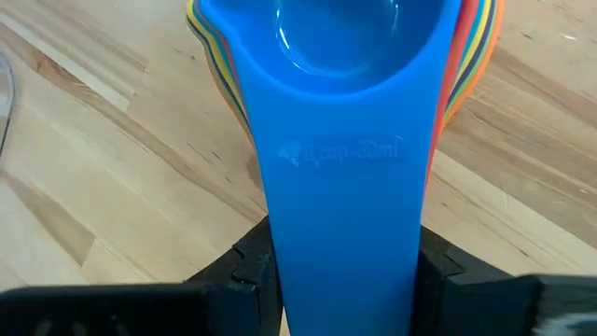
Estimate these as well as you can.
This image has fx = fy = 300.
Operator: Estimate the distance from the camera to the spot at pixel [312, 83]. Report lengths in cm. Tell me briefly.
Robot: I'd say 7 cm.
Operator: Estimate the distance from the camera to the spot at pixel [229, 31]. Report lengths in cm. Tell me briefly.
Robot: I'd say 6 cm.
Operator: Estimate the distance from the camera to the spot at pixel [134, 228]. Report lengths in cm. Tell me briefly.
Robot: I'd say 21 cm.
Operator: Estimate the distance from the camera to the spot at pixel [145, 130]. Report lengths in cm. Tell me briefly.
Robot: I'd say 20 cm.
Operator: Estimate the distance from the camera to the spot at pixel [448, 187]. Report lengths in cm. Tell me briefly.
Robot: I'd say 16 cm.
